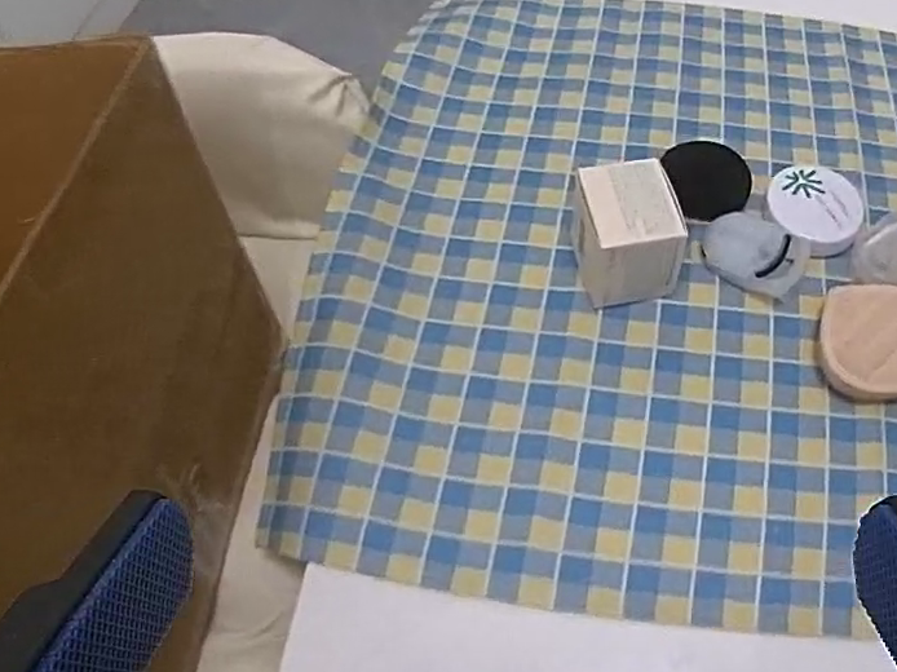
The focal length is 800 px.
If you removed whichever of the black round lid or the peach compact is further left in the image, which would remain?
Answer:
the peach compact
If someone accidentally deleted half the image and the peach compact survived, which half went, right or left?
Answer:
left
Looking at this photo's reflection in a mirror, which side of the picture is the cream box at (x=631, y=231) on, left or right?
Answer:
left
